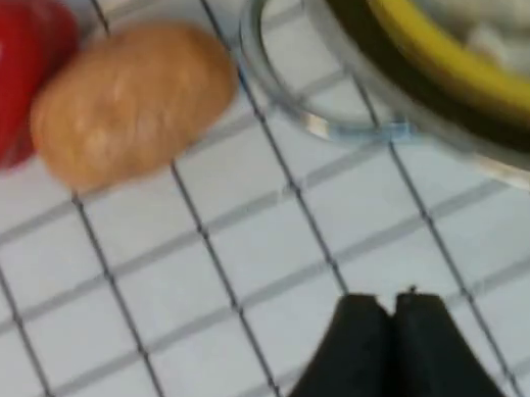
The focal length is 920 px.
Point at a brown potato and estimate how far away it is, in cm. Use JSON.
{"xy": [132, 102], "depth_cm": 36.5}
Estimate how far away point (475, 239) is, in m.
0.395
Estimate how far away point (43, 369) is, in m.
0.412
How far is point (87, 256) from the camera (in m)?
0.417
